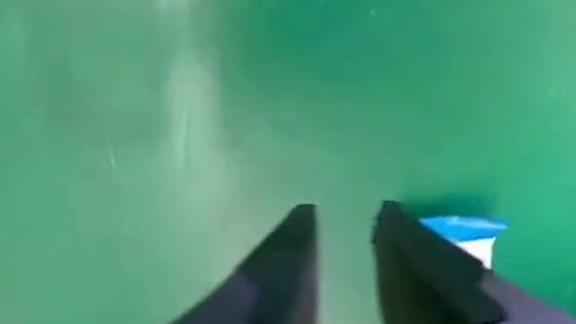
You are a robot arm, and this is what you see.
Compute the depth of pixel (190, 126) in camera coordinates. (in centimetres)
around 15.3 cm
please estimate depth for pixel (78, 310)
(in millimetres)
around 174 mm
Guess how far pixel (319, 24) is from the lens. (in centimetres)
around 14.4 cm
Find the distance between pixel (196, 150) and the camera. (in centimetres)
around 15.6 cm
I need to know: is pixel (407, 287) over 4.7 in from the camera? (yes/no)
no
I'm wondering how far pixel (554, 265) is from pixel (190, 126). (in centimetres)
around 13.7 cm
